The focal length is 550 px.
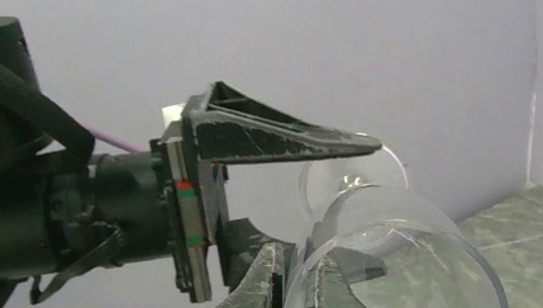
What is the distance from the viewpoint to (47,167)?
273 millimetres

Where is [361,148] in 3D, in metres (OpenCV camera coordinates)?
(0.040, -0.002, 0.239)

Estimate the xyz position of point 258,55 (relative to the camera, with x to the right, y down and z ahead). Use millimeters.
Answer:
(-13, -113, 650)

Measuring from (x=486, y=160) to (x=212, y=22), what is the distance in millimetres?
489

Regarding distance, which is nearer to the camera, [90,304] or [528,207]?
[90,304]

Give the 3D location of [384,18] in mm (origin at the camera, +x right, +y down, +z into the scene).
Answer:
(144, -171, 702)

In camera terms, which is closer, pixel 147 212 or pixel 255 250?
pixel 147 212

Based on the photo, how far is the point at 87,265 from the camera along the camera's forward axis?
272 mm

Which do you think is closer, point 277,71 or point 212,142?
point 212,142

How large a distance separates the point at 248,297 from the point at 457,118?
2.462 feet

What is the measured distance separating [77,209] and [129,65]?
35.6cm

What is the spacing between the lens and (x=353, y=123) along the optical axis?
72.7cm

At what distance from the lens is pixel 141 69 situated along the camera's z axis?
1.981 ft

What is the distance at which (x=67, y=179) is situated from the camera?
10.71 inches

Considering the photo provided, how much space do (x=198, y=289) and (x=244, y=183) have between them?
0.43 m

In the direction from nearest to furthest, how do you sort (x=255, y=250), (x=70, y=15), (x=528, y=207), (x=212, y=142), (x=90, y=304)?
(x=212, y=142) → (x=255, y=250) → (x=70, y=15) → (x=90, y=304) → (x=528, y=207)

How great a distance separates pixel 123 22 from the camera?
58.6cm

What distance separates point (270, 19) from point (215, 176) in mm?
404

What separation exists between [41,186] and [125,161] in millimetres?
40

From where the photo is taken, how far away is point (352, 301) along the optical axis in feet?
0.33

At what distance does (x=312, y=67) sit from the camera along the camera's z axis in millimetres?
681

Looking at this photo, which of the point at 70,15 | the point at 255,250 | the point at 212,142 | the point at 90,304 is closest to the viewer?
the point at 212,142

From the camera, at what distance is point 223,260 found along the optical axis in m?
0.30
